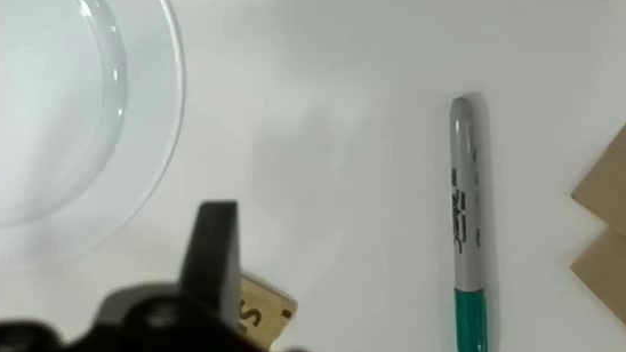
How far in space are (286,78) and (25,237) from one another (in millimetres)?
145

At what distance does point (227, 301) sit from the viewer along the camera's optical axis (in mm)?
135

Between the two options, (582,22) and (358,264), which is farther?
(358,264)

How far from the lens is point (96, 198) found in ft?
1.27

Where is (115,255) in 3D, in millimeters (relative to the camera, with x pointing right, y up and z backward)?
(-93, -37, -396)

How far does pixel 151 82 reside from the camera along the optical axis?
0.37 m

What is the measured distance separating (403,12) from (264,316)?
154 millimetres

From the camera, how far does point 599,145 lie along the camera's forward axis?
0.37 meters

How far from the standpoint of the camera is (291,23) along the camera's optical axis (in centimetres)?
36.3

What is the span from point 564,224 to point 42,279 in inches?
9.64

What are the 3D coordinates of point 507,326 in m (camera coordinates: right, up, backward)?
(0.091, -0.070, -0.397)

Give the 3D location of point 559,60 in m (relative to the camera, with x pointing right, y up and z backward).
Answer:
(0.106, 0.050, -0.362)

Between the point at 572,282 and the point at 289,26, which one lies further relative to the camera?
the point at 572,282

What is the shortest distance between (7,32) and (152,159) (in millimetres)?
85

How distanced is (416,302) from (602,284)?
0.09m

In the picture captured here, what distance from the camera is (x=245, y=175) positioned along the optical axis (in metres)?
0.38

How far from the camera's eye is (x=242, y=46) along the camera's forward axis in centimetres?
36.6

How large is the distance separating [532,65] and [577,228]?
3.07 inches

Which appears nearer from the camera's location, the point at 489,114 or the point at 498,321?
the point at 489,114

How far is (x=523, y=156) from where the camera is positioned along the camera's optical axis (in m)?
0.37

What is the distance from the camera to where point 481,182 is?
1.242 feet
